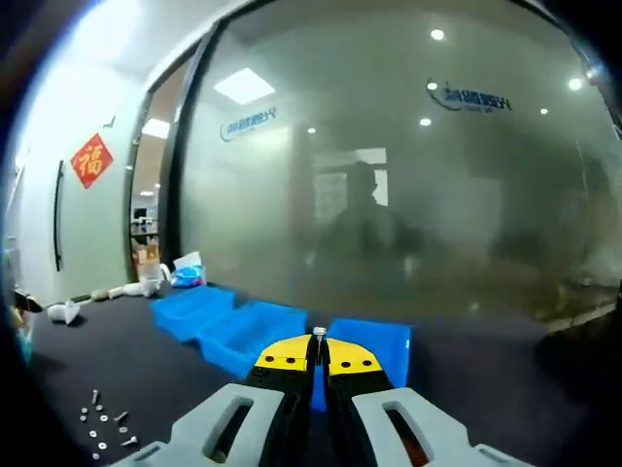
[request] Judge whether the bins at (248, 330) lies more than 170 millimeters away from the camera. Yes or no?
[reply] Yes.
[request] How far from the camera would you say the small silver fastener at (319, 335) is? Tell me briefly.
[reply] 115 millimeters, roughly.
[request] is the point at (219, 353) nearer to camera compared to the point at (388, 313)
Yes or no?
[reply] Yes.
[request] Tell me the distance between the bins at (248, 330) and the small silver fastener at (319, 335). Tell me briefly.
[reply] Estimated: 277 millimeters.
